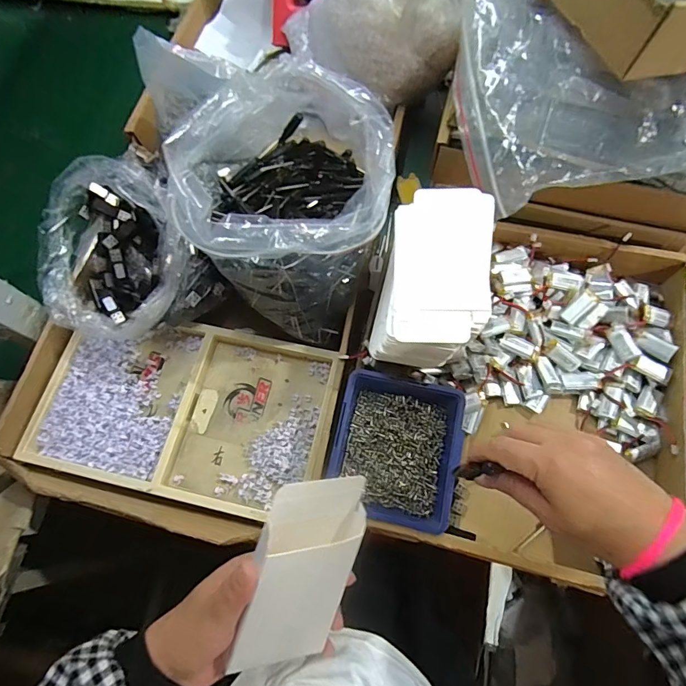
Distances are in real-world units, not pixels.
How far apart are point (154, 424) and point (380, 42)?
0.526 metres

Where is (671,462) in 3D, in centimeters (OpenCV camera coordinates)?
(33.5, 12.2, 43.0)

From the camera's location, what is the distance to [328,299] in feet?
1.520

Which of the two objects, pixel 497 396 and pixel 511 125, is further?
pixel 497 396

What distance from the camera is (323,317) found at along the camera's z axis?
475 mm

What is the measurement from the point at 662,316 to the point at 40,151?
0.920 meters

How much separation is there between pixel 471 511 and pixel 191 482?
30.7 centimetres

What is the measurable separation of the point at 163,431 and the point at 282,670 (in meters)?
0.271

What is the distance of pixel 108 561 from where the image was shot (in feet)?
2.546

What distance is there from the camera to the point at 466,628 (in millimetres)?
713

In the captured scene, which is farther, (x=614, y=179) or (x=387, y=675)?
(x=614, y=179)

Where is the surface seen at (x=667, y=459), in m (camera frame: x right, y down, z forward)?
(0.336, 0.121, 0.436)

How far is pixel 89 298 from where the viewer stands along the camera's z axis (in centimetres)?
51.5

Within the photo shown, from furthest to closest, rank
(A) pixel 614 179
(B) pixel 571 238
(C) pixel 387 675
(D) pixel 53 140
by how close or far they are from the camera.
(D) pixel 53 140 → (B) pixel 571 238 → (A) pixel 614 179 → (C) pixel 387 675

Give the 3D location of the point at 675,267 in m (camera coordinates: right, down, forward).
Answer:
(0.392, -0.089, 0.498)

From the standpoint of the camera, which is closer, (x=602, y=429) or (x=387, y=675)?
(x=387, y=675)

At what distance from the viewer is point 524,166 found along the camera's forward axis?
41.7 centimetres

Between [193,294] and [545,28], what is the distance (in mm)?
455

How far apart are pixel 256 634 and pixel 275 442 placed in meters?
0.213

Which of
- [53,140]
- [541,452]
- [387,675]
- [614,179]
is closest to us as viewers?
[541,452]

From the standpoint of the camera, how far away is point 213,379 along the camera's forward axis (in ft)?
1.660

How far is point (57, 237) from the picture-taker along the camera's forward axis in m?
0.481

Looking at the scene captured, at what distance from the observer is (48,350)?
0.481 metres
